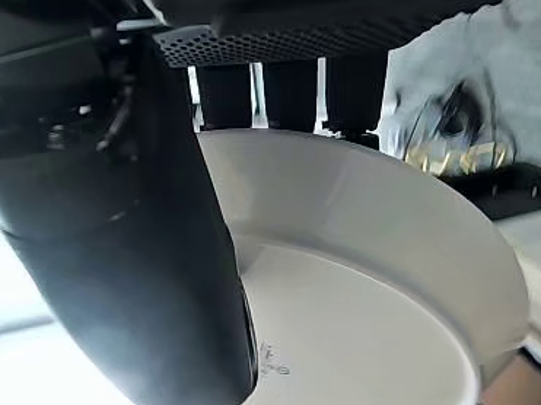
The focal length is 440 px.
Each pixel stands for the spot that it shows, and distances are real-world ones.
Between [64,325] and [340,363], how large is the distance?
0.366 feet

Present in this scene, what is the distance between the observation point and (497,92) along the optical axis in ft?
3.732

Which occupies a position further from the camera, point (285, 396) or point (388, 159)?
point (285, 396)

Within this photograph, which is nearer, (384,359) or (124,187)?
(124,187)

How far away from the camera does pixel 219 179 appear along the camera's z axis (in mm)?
116

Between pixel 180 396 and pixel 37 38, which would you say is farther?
pixel 180 396

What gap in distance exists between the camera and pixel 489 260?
14.0 centimetres

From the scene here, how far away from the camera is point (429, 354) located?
0.452 ft

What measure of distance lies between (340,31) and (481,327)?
3.87 inches

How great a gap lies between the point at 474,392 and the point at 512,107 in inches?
44.15

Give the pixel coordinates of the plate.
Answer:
[379, 308]

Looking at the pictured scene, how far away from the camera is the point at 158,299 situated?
2.49 inches

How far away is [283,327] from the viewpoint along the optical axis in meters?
0.146

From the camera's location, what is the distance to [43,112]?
5.3 cm

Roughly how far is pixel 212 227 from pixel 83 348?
0.029 m

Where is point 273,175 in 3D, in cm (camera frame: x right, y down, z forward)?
(0.0, -0.7, 11.6)

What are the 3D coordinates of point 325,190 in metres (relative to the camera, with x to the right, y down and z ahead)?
(0.014, -0.003, 0.117)

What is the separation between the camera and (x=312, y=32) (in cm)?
8.2
